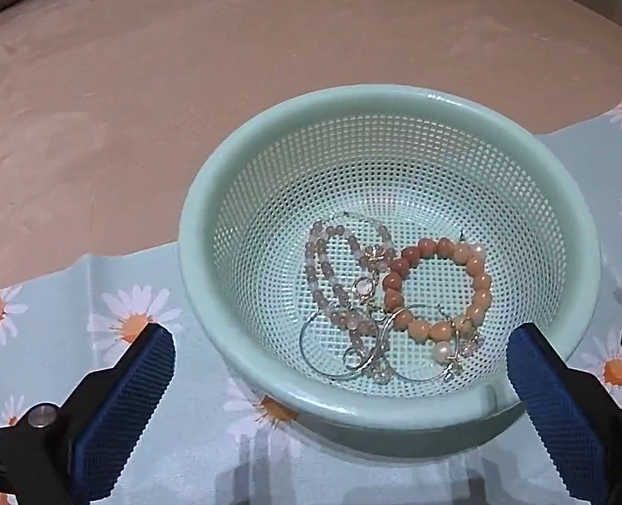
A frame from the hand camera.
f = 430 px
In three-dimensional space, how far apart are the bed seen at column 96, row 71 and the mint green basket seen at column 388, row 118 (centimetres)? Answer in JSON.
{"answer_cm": 39.1}

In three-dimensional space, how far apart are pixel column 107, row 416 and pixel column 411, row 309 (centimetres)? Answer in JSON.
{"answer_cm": 19.4}

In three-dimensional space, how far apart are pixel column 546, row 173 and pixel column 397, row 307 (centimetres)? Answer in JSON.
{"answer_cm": 11.4}

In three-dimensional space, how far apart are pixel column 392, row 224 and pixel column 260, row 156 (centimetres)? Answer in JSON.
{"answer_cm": 10.1}

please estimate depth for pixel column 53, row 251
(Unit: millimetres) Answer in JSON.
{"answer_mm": 279}

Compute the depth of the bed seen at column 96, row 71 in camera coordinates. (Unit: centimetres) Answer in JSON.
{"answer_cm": 44.7}

